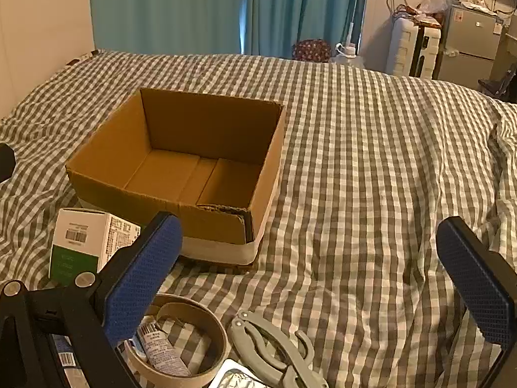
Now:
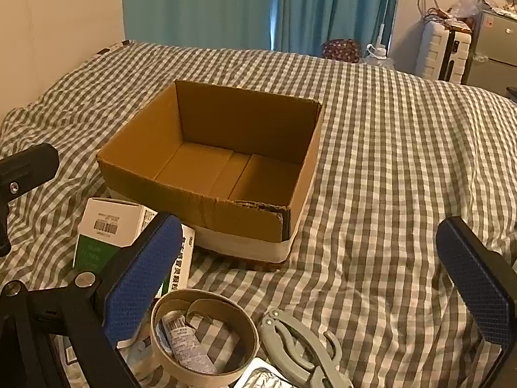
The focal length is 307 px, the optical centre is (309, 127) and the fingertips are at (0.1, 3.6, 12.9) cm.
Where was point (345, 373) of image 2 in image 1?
[318, 372]
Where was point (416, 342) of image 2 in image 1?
[389, 338]
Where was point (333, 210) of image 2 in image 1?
[300, 210]
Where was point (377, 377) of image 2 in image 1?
[352, 374]
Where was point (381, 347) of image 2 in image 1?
[354, 345]
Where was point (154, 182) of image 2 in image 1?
[123, 191]
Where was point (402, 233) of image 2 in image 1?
[370, 230]
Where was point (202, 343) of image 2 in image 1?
[175, 347]
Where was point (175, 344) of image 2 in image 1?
[149, 348]
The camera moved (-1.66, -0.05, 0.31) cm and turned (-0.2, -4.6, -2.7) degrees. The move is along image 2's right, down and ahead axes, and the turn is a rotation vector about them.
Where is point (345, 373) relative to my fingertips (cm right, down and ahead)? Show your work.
In image 1: (318, 372)
Lens distortion: too large to triangulate
Depth by eye ≈ 20.4 cm
Right of the camera ≈ 3.1 cm
Down from the camera ≈ 21.7 cm
From the fingertips = (right, down, depth) - fingertips = (3.1, 21.7, 20.4) - (0.1, 3.6, 12.9) = (3.0, 18.1, 7.5) cm
Would closing now pinch that exact spot? no
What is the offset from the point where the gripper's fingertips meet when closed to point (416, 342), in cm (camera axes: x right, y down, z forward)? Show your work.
In image 1: (389, 338)
Lens distortion: too large to triangulate
Depth by eye ≈ 22.8 cm
Right of the camera ≈ 10.2 cm
Down from the camera ≈ 20.6 cm
From the fingertips = (right, down, depth) - fingertips = (10.2, 20.6, 22.8) - (0.1, 3.6, 12.9) = (10.1, 17.0, 9.9) cm
Would closing now pinch that exact spot? no
